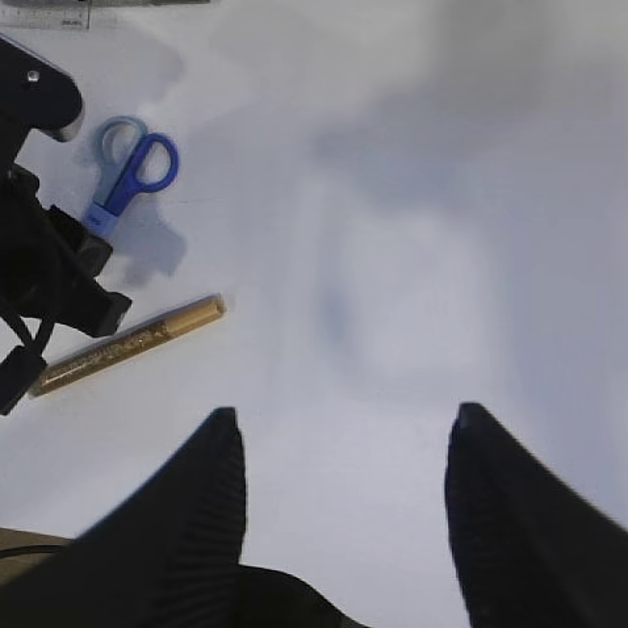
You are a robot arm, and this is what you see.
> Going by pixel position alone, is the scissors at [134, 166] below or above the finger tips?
Above.
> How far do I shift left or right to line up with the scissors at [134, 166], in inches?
Left: 4.6 inches.
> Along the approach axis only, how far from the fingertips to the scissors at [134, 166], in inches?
11.1 inches.
